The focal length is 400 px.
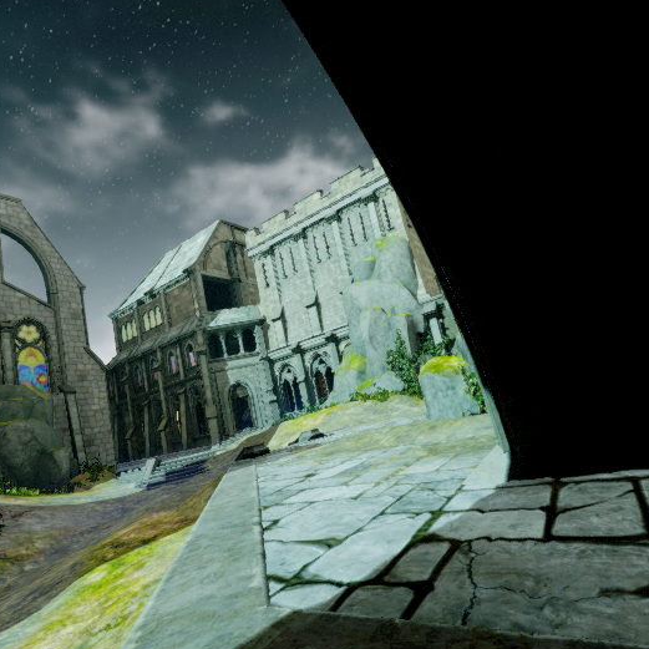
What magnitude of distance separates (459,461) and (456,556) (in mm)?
2748

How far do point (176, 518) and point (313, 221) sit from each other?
2476 cm

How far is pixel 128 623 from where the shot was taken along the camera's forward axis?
14.2ft

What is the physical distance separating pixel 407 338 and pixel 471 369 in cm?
1574

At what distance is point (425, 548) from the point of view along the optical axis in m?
2.29

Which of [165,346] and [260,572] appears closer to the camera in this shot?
[260,572]

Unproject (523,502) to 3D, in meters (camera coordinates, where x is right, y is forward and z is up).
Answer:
(1.41, 2.72, -1.26)

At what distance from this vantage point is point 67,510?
653 inches

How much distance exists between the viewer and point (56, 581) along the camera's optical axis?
743 cm

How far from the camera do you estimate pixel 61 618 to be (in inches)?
217

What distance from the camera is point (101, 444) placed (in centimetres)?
2846

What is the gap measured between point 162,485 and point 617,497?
20904 mm

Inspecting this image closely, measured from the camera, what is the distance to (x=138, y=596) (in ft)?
16.1

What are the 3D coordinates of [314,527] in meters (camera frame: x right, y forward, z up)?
(-0.08, 3.27, -1.72)

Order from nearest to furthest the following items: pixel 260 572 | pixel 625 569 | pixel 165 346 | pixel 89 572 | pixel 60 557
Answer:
1. pixel 625 569
2. pixel 260 572
3. pixel 89 572
4. pixel 60 557
5. pixel 165 346

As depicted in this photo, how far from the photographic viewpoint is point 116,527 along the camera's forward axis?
43.6 feet

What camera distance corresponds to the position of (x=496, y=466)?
3.54 metres

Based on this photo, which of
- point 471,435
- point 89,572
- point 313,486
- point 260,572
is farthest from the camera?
point 89,572

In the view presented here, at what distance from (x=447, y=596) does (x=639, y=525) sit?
1156mm

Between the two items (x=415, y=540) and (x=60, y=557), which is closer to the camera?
(x=415, y=540)

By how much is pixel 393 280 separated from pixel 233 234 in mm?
20481

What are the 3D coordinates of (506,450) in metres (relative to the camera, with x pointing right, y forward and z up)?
(1.69, 3.60, -1.17)

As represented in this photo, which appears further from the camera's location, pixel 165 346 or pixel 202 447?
pixel 165 346
